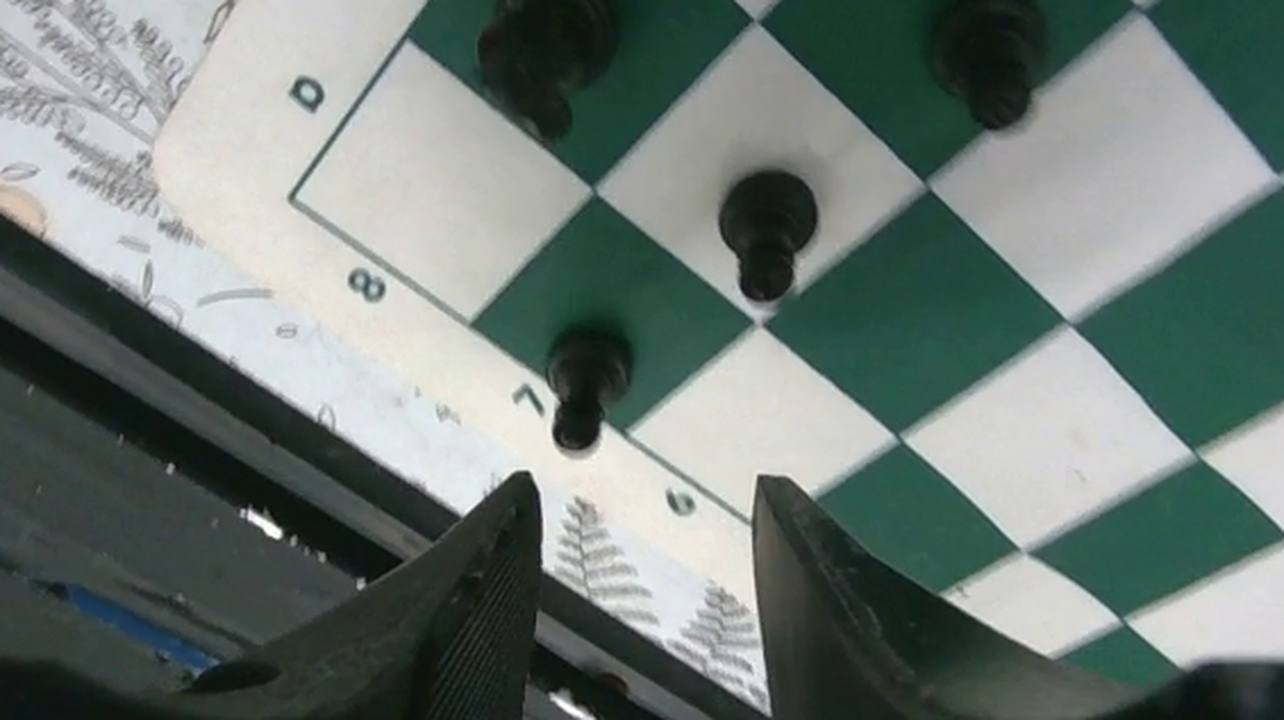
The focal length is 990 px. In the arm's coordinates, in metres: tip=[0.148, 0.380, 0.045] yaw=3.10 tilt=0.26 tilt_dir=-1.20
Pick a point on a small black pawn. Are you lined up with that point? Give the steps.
Small black pawn: pixel (769, 212)
Spot straight below the gripper: (671, 354)
Gap right in the image ≈ 0.016 m
Gap up in the image ≈ 0.034 m
Image right, in the arm's axes = (cos(yaw), sin(yaw)) = (cos(3.10), sin(3.10)) = (-0.999, 0.042)
Image up, in the arm's axes = (-sin(yaw), cos(yaw)) = (-0.042, -0.999)
Move = gap right · image right + gap up · image up = 0.016 · (-0.999, 0.042) + 0.034 · (-0.042, -0.999) = (-0.017, -0.033) m
New position = tip + move = (0.148, 0.380) + (-0.017, -0.033) = (0.131, 0.347) m
Distance to move = √((-0.017)² + (-0.033)²) = 0.037 m
Lined up (within 0.02 m)? 0.037 ≥ 0.02, so no
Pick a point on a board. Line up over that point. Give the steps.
Board: pixel (1171, 369)
Spot straight below the gripper: (671, 354)
Gap right in the image ≈ 0.087 m
Gap up in the image ≈ 0.003 m
Image right, in the arm's axes = (cos(yaw), sin(yaw)) = (cos(3.10), sin(3.10)) = (-0.999, 0.042)
Image up, in the arm's axes = (-sin(yaw), cos(yaw)) = (-0.042, -0.999)
Move = gap right · image right + gap up · image up = 0.087 · (-0.999, 0.042) + 0.003 · (-0.042, -0.999) = (-0.087, 0.001) m
New position = tip + move = (0.148, 0.380) + (-0.087, 0.001) = (0.061, 0.381) m
Distance to move = √((-0.087)² + 0.001²) = 0.087 m
Already lined up (within 0.02 m)? 0.087 ≥ 0.02, so no
